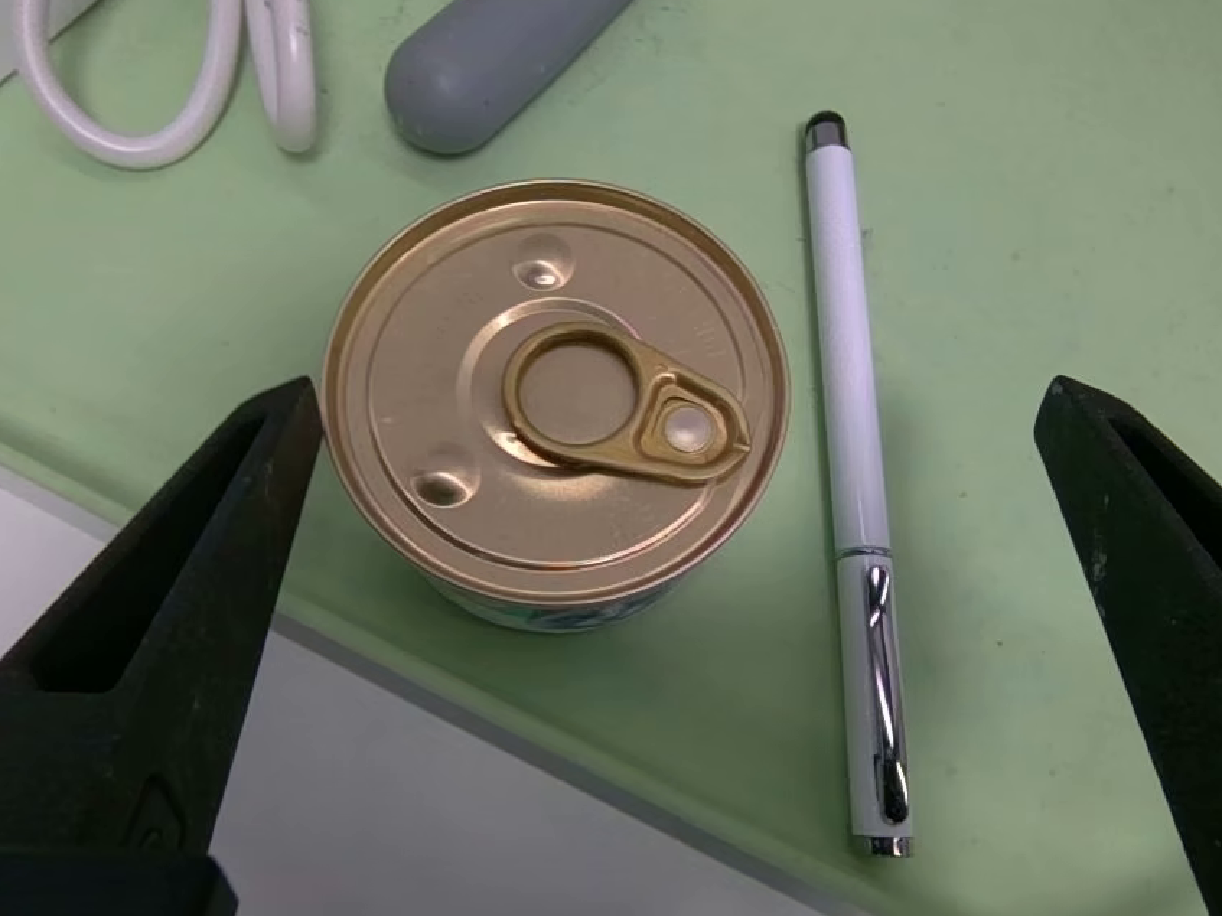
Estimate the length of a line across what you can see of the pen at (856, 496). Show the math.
Real size: about 13.8 cm
Edges: (829, 111), (883, 856)
Size in pixels = sqrt((883 - 829)^2 + (856 - 111)^2) = 747 px
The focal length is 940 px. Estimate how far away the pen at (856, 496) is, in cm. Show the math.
Depth = focal length * real size / size in pixels = 940 * 13.8 / 747 = 17.4 cm
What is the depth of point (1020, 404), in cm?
17.5
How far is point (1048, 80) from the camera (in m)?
0.204
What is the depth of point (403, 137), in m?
0.191
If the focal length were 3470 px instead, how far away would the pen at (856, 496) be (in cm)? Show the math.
Depth = focal length * real size / size in pixels = 3470 * 13.8 / 747 = 64.1 cm
